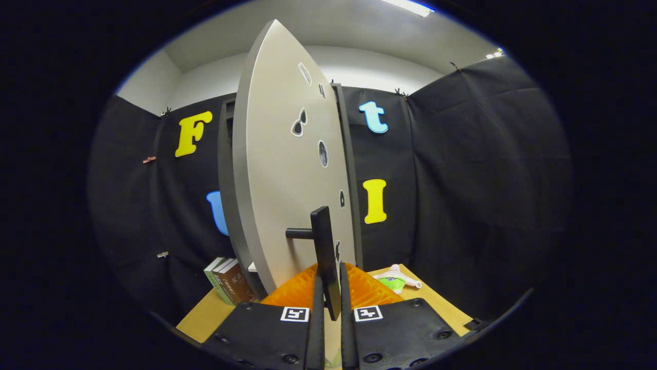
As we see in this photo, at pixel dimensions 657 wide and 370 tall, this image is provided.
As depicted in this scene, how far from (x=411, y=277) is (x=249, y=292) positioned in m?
0.862

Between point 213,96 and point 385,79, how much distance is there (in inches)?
55.22

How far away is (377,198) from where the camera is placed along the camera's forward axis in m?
1.129

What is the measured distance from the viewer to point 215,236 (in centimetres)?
72.4

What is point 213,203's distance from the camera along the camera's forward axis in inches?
28.32

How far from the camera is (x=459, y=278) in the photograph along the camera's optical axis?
0.701 meters

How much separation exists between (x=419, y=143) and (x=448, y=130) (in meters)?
0.308

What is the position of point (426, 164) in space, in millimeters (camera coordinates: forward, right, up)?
(1036, 655, 221)

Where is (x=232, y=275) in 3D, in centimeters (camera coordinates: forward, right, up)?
(50.0, -40.1, -38.0)

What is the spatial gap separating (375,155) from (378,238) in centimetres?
67.7

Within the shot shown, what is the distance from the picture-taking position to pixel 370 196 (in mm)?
1120

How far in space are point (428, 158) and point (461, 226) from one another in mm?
566

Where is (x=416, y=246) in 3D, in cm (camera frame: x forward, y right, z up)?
(116.9, 66.4, -50.2)

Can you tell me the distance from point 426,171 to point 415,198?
25.2cm

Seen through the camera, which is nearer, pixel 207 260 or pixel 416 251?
pixel 207 260

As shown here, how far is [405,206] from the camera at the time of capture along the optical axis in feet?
3.803

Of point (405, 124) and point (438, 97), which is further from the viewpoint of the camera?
point (405, 124)

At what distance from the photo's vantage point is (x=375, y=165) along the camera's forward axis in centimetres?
110.8

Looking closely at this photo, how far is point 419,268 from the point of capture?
1.104 meters

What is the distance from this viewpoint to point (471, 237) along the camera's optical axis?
677 millimetres

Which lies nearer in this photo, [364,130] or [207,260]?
[207,260]
